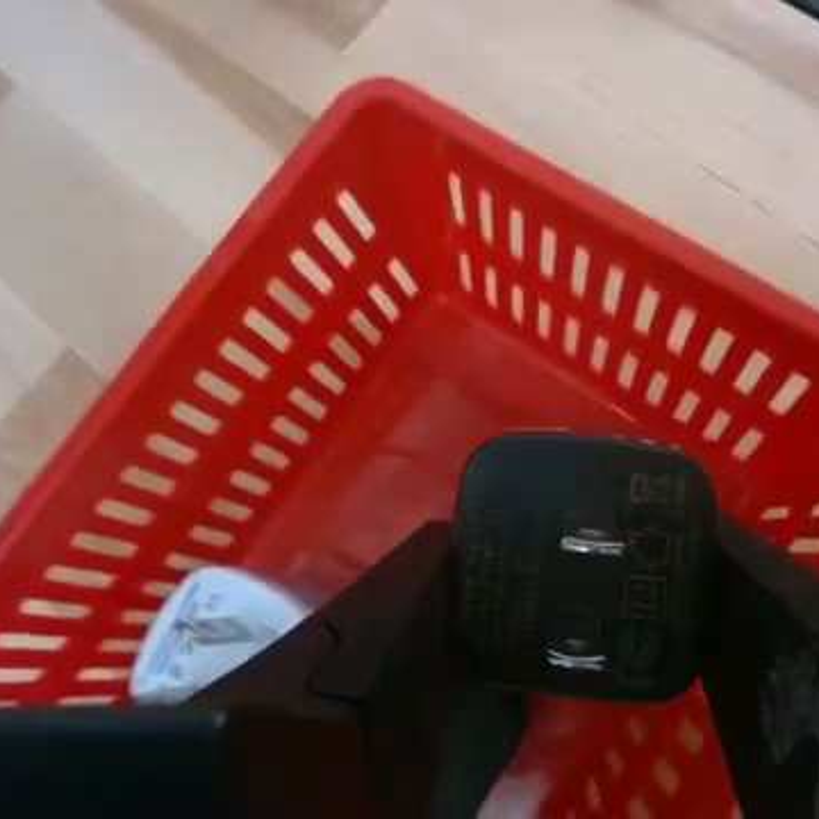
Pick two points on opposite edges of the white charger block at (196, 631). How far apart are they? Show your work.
Real size ≈ 2.9 cm
Opposite edges: (133, 674), (269, 583)
Apparent size = √((269 − 133)² + (674 − 583)²) = 164 px
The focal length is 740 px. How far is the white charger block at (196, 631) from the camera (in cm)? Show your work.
Depth = focal length × real size ÷ apparent size = 740 × 2.9 ÷ 164 = 13.1 cm
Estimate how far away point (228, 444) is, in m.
0.148
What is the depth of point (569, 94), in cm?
19.0
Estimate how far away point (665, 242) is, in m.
0.116
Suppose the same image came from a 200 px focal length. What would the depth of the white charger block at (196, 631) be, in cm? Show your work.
Depth = focal length × real size ÷ apparent size = 200 × 2.9 ÷ 164 = 3.5 cm
